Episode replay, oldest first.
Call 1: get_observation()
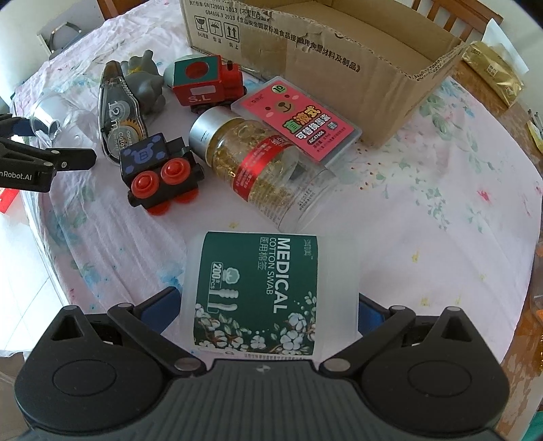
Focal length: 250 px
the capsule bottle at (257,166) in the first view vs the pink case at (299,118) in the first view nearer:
capsule bottle
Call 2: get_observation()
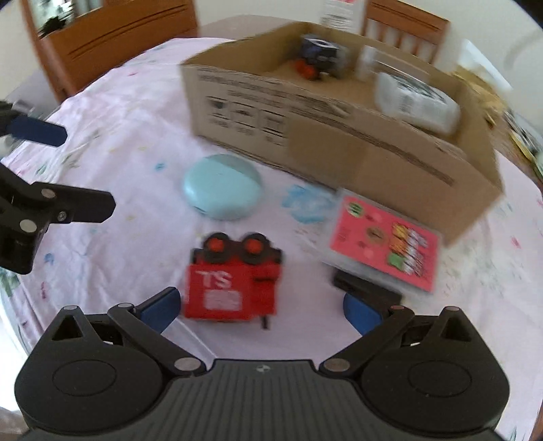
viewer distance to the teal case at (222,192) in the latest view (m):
0.165
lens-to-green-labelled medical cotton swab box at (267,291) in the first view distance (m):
0.110
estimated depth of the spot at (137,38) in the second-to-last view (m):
0.248
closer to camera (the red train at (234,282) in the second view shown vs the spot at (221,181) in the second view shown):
red train at (234,282) in the second view shown
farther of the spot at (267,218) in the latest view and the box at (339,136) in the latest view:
spot at (267,218) in the latest view
